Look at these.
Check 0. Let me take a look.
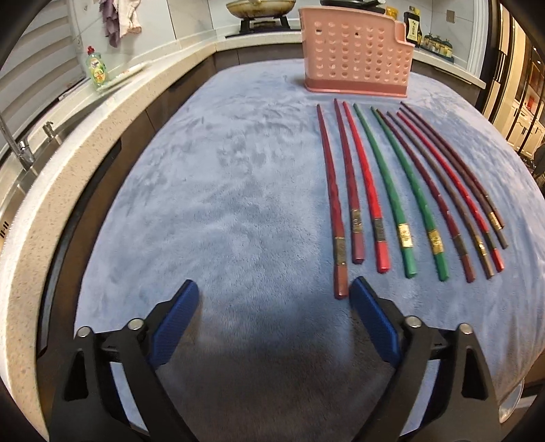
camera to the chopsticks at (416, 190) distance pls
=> 5.9 inches
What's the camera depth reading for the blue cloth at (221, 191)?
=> 6.8 inches
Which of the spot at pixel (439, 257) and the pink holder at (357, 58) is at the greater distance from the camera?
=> the pink holder at (357, 58)
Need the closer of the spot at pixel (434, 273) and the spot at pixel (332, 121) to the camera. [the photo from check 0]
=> the spot at pixel (434, 273)
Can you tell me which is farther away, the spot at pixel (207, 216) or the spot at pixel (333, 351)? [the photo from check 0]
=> the spot at pixel (207, 216)
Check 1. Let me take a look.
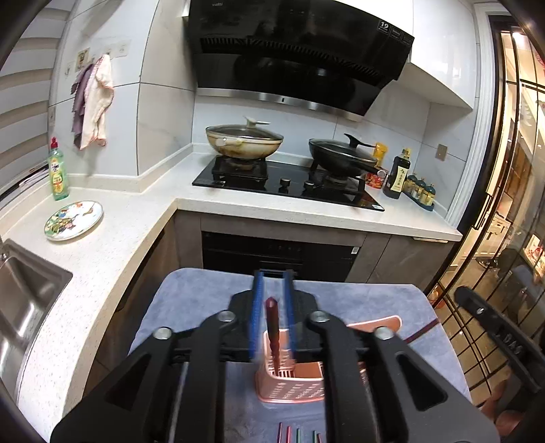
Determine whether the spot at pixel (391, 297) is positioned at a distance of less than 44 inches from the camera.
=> yes
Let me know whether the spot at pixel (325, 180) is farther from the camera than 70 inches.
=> no
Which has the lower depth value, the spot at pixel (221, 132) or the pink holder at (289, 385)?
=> the pink holder at (289, 385)
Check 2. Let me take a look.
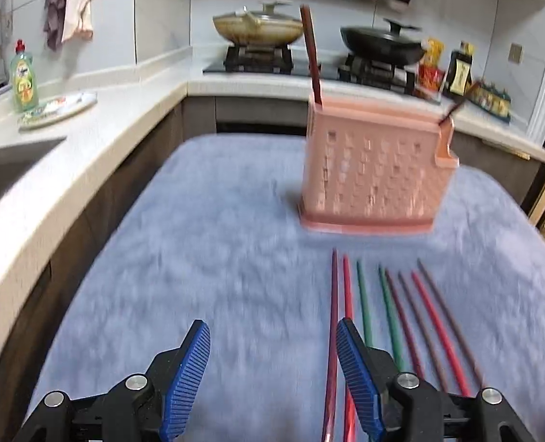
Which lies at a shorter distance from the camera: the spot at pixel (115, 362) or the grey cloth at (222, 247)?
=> the spot at pixel (115, 362)
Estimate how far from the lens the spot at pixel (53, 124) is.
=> 18.1 inches
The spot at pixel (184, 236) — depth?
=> 12.9 inches
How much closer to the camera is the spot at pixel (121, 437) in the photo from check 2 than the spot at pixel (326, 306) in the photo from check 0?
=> 2.5 inches
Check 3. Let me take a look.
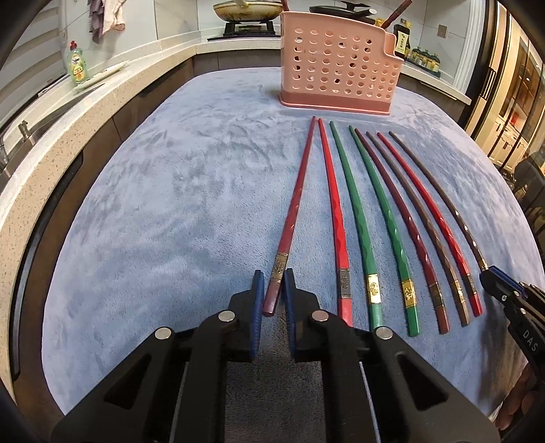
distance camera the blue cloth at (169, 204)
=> 6.3 inches
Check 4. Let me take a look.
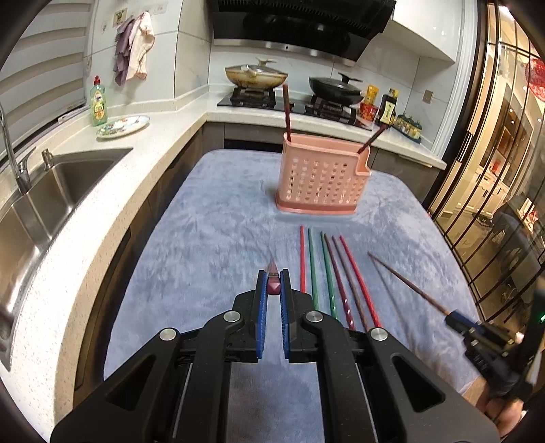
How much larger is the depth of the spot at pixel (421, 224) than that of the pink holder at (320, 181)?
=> 3.2 inches
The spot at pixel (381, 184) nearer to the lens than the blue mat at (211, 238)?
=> no
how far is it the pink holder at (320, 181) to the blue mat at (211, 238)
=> 8.9 inches
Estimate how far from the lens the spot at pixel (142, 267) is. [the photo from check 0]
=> 5.5 inches
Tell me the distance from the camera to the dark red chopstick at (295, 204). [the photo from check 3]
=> 6.3 inches
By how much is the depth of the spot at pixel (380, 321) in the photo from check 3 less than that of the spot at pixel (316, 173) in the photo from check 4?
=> 10.6 inches
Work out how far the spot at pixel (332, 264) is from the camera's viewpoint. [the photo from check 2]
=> 12.0 inches
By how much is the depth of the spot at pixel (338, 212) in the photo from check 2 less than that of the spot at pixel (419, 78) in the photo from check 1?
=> 12.7 inches
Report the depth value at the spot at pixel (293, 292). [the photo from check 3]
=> 3.9 inches
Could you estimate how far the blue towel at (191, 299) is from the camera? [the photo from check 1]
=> 15.1 inches
